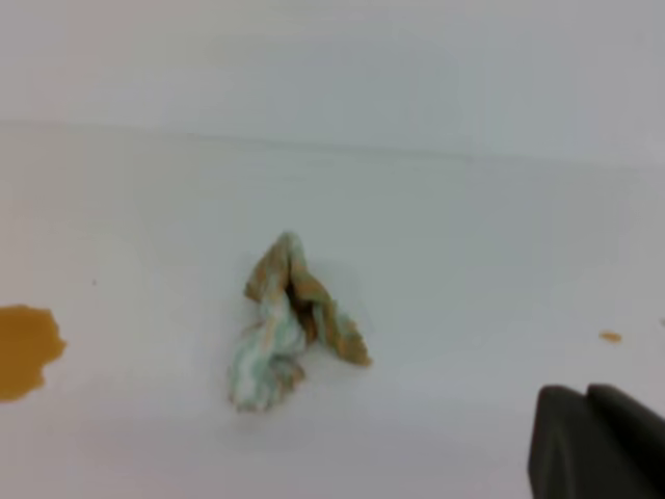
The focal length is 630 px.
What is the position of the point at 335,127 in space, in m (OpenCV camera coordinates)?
(0.013, -0.132, 0.592)

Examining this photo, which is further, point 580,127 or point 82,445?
point 580,127

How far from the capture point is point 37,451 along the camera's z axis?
0.309 m

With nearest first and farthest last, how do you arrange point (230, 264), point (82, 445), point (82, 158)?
point (82, 445) → point (230, 264) → point (82, 158)

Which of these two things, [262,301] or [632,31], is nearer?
[262,301]

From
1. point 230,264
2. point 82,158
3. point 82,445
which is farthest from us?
point 82,158

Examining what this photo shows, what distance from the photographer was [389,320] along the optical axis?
15.95 inches

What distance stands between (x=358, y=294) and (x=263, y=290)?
0.080 m

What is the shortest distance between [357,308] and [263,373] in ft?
0.333

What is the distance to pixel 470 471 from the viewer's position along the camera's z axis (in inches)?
12.52

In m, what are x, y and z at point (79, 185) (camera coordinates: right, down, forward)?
(-0.193, -0.066, 0.509)

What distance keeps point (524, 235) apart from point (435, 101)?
0.510ft

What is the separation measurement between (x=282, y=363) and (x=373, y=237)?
166 millimetres

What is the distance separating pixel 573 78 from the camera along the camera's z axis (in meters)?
0.555

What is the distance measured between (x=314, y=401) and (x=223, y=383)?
52 millimetres

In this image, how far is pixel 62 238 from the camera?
0.450 meters

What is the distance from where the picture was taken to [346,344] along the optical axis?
36.7cm

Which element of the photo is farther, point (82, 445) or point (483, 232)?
point (483, 232)

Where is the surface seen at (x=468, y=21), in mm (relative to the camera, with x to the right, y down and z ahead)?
(123, -206, 533)

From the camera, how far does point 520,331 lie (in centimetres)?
40.8

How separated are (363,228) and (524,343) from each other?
15.3cm

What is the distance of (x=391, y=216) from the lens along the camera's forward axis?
508mm

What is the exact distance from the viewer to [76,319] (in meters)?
0.385
